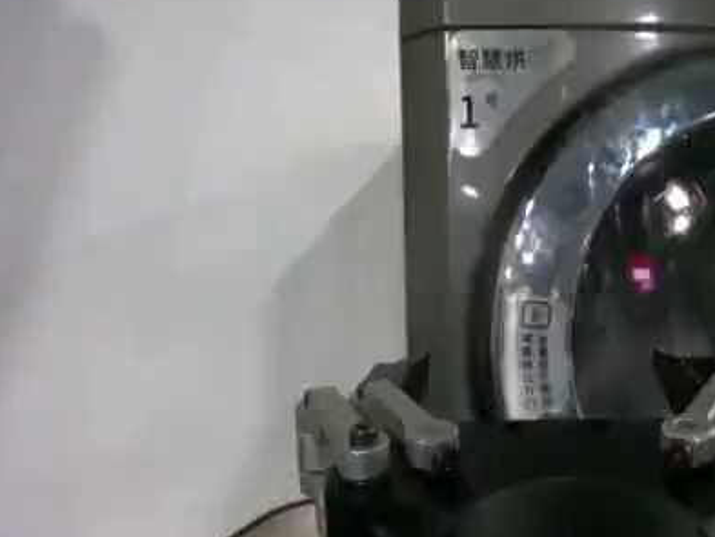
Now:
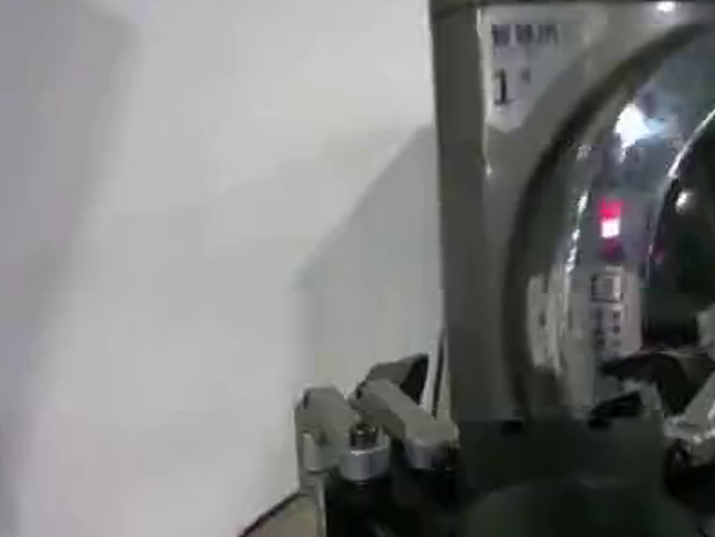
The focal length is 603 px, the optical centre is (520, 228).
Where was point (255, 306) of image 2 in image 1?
[225, 324]
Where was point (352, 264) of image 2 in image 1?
[325, 283]
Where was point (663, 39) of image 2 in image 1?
[633, 68]
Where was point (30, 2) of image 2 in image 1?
[3, 11]
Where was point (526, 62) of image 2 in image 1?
[493, 87]
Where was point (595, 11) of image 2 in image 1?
[565, 39]
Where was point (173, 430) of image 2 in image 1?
[135, 451]
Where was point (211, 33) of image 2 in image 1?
[190, 47]
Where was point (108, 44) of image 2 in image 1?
[83, 55]
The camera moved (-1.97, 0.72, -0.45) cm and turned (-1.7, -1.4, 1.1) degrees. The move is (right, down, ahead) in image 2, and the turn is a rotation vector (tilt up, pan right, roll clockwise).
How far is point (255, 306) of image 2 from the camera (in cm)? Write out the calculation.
Same point in image 1: (225, 324)
Lens distortion: small
Corrected for the turn = (225, 324) rotated by (1.7, 1.4, -1.1) degrees = (246, 310)
Shift in x = 246 − 255 = -9 px, too small to triangulate
Depth by eye ≈ 126.8 cm
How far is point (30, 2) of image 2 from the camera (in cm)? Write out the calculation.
Same point in image 1: (3, 11)
Lens distortion: small
Corrected for the turn = (3, 11) rotated by (1.7, 1.4, -1.1) degrees = (19, 5)
Shift in x = 19 − 30 = -11 px
Pixels from centre = 19 − 520 = -501 px
Depth = (focal length × move right − pixels from centre × move ahead) ÷ shift = (603 × (-1.97) − (-501) × (-0.45)) ÷ (-11) = (-1187.91 − 225.45) ÷ (-11) = -1413.36 ÷ (-11) = 128.5 cm
